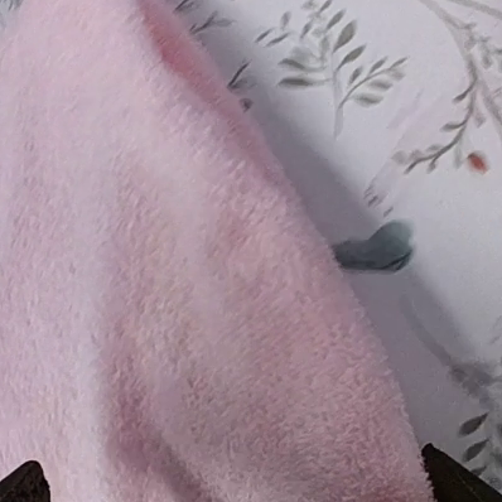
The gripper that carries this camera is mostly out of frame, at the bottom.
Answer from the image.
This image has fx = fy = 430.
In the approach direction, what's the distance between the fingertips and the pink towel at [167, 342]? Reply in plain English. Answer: Depth-wise, along the approach, the pink towel at [167, 342] lies in front of the fingers by 3.6 centimeters.
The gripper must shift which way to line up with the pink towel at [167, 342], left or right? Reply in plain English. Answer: Relative to my fingers, the pink towel at [167, 342] is on my left.
